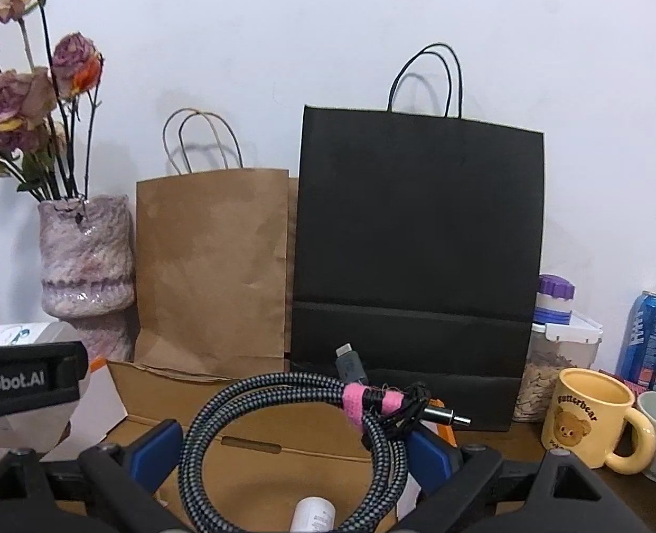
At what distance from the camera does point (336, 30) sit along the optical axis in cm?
45.7

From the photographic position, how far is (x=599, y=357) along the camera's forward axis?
1.617ft

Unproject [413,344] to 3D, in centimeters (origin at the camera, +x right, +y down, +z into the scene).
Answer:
(8.8, 7.7, 38.7)

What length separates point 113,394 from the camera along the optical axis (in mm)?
342

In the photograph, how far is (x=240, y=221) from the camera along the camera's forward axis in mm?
438

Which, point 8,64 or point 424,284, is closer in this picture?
point 424,284

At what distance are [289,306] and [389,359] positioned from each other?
0.436ft

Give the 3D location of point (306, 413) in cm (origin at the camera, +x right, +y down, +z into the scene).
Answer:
(-1.8, 12.8, 32.6)

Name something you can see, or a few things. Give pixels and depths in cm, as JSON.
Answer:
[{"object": "cardboard box", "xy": [270, 427], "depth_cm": 33.4}]

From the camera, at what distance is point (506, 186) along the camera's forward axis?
36.1 centimetres

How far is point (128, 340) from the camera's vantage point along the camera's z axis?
18.91 inches

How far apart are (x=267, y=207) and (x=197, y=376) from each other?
0.667ft

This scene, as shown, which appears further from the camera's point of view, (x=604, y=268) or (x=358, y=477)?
(x=604, y=268)

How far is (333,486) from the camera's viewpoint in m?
0.288

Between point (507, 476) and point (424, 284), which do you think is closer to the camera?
point (507, 476)

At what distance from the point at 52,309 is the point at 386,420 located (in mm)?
444

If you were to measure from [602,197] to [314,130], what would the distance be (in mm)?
414

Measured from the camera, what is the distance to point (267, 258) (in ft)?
1.447
